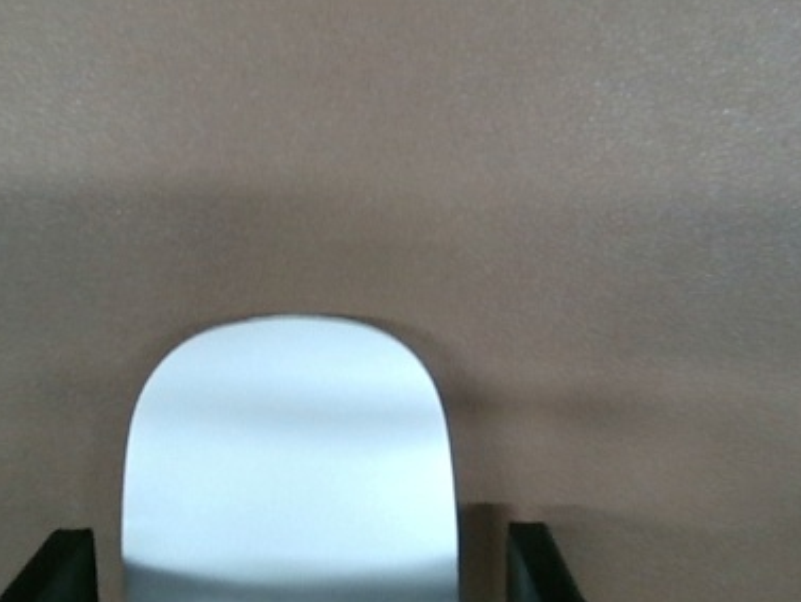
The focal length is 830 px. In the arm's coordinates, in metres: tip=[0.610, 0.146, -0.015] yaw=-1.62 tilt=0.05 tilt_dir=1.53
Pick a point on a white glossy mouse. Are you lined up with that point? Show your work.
White glossy mouse: at (290, 511)
Spot straight below the gripper: (303, 552)
Error right in the image ≈ 0.001 m
Error up in the image ≈ 0.018 m
Image right, in the arm's axes = (cos(yaw), sin(yaw)) = (cos(-1.62), sin(-1.62)) = (-0.049, -0.999)
Image up, in the arm's axes = (-sin(yaw), cos(yaw)) = (0.999, -0.049)
Move = error right × image right + error up × image up = 0.001 × (-0.049, -0.999) + 0.018 × (0.999, -0.049) = (0.018, -0.002) m
Target = tip + move = (0.610, 0.146) + (0.018, -0.002) = (0.628, 0.144) m
Length of the move = √(0.018² + (-0.002)²) = 0.018 m
Lined up (within 0.02 m)? 0.018 < 0.02, so yes
